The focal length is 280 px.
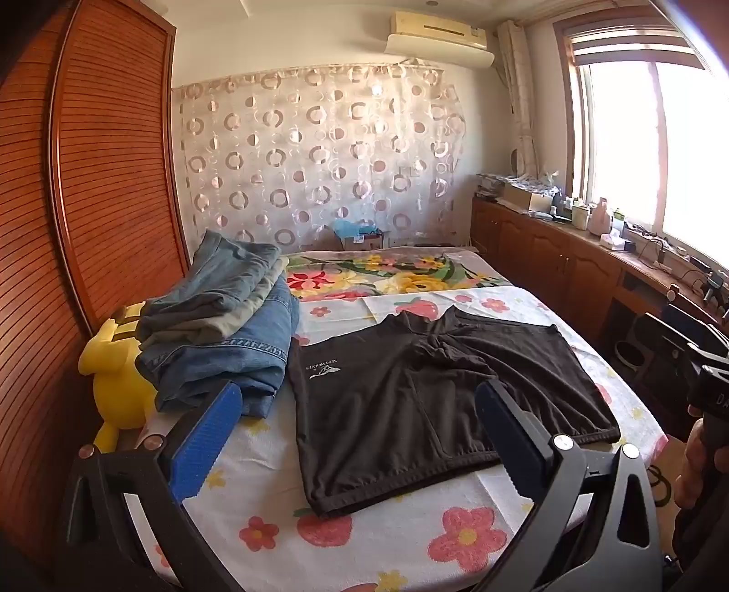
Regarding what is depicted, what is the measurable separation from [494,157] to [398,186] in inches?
36.07

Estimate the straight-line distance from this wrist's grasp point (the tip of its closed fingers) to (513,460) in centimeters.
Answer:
8.0

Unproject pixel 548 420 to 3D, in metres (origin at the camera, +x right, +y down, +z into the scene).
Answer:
(0.220, 0.131, 0.251)

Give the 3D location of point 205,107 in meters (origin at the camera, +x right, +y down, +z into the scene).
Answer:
(-1.157, -1.518, 1.520)

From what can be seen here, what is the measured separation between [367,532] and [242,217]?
2.209 metres

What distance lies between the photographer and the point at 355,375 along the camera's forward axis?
347 mm

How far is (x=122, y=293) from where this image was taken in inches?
27.82

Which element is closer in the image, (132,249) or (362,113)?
(132,249)

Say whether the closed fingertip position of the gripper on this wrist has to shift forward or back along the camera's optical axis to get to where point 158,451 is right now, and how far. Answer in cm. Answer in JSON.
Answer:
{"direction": "back", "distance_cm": 7.4}

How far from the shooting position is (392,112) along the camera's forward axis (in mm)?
1741

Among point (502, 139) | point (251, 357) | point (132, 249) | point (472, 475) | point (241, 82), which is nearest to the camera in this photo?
point (472, 475)

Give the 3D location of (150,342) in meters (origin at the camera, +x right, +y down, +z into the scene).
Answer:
(-0.237, 0.041, 0.259)

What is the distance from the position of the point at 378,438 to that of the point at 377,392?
0.066m

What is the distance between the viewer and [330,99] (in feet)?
5.427

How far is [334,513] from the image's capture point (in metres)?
0.194

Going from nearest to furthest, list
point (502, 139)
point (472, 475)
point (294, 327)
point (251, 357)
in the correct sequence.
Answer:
point (472, 475) → point (251, 357) → point (294, 327) → point (502, 139)

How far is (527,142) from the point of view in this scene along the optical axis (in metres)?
1.601

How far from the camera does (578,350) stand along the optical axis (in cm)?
35.5

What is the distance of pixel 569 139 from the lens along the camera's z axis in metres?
1.286

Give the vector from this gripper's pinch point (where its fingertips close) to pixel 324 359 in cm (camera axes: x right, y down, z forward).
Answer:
(-4.4, 3.7, 24.5)

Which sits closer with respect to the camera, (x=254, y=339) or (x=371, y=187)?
(x=254, y=339)

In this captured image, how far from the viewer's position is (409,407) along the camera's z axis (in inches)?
11.57

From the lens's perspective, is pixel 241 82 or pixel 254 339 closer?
pixel 254 339

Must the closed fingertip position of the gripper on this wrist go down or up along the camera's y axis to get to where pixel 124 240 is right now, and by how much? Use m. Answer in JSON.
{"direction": "up", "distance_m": 0.264}

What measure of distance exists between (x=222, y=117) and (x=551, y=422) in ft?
7.865

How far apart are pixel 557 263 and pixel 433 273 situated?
0.800 m

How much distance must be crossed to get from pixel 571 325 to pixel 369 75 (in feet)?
7.095
